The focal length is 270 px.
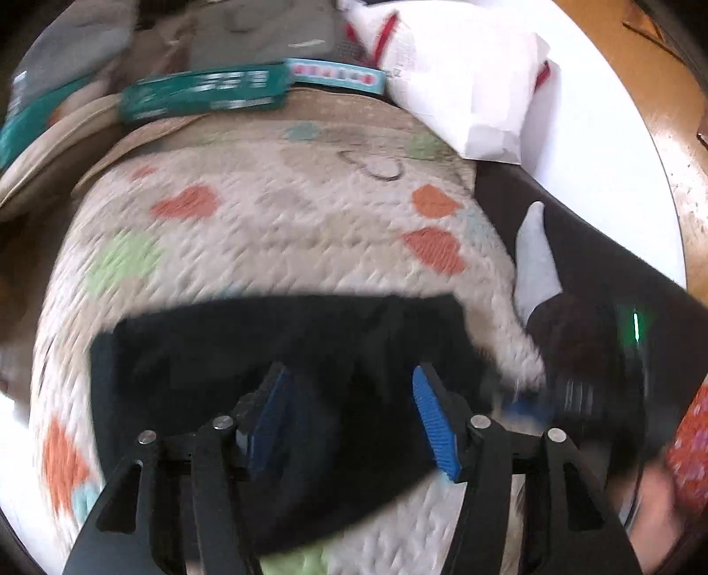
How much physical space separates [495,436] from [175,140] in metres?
0.543

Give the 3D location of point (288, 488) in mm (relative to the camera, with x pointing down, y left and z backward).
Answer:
(132, 44, -151)

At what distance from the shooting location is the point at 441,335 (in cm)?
25.6

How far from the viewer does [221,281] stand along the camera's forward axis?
9.47 inches

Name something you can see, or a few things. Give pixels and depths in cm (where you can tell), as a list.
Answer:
- white bag (460, 75): 33.5 cm
- black pants (266, 345)
- pale grey sock (536, 257): 34.5 cm
- quilted white blanket (275, 230): 28.8 cm

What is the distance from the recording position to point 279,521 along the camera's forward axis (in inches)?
5.25

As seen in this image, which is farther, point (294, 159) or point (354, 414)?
point (294, 159)

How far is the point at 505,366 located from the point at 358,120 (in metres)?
0.490

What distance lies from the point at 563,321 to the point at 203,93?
2.133 ft

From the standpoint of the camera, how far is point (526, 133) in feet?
1.544

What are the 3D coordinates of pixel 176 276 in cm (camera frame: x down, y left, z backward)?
(-2.0, 17.0, -22.4)

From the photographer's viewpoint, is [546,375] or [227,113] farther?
[227,113]

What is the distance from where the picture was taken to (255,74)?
0.355 meters

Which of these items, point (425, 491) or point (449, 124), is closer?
point (425, 491)

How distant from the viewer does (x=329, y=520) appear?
14.6 centimetres

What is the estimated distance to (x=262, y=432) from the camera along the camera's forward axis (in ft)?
0.244

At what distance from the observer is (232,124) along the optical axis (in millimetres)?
377

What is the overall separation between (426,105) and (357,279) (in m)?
0.404
